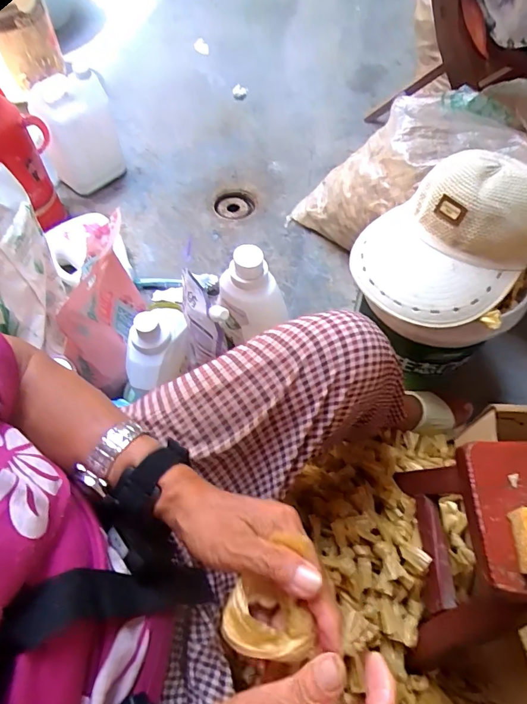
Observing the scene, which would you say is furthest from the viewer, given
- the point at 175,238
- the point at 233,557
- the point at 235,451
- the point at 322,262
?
the point at 175,238

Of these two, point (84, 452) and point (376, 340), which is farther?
point (376, 340)

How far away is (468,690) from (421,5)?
4.727 ft

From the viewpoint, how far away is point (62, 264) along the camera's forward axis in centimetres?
102.4

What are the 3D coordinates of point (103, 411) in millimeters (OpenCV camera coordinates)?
(-129, 48, 361)

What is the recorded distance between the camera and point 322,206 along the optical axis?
1.004m

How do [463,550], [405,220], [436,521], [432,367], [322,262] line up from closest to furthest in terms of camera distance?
[436,521] → [463,550] → [405,220] → [432,367] → [322,262]

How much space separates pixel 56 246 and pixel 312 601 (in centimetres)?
97.5

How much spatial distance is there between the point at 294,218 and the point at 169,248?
0.323 meters

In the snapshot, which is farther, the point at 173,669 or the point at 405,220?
the point at 405,220

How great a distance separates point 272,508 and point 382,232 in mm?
520

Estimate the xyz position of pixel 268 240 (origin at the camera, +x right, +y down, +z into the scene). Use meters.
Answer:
(0.012, -0.263, 1.069)

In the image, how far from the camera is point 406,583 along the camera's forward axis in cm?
51.7

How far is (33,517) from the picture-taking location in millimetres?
269

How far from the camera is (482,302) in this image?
0.623 m

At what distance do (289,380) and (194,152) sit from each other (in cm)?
114.6

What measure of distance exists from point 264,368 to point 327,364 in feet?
0.187

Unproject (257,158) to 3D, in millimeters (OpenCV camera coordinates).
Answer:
(-18, -543, 1262)

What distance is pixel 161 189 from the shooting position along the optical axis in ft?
3.926

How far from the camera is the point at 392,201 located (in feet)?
2.771

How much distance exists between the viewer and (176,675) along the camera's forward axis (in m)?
0.354

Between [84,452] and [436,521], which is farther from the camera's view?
[436,521]

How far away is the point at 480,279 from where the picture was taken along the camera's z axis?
0.629 m
